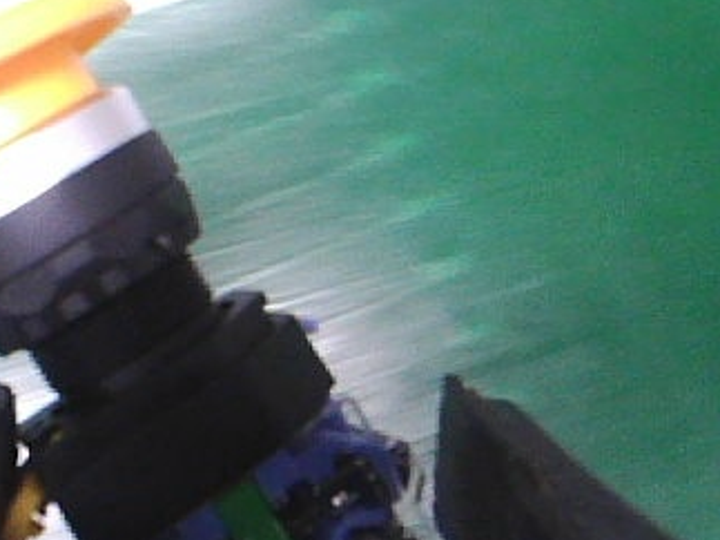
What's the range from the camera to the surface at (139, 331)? 11.4 centimetres.
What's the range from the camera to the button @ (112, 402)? 11.3 centimetres.
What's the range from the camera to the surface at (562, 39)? 24.2 centimetres.
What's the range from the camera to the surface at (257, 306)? 12.2 centimetres.
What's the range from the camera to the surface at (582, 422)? 23.2 centimetres.
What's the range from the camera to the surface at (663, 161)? 24.1 centimetres.
